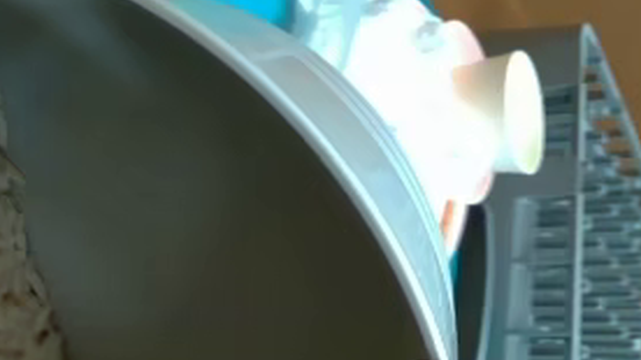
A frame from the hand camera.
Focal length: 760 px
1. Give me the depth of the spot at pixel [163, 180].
roughly 13.3 centimeters
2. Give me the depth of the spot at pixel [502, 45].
roughly 63.9 centimeters
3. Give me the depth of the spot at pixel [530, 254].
roughly 54.5 centimeters
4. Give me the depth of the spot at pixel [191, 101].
roughly 12.1 centimeters
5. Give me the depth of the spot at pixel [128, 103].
roughly 12.7 centimeters
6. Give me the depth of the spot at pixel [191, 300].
roughly 14.2 centimeters
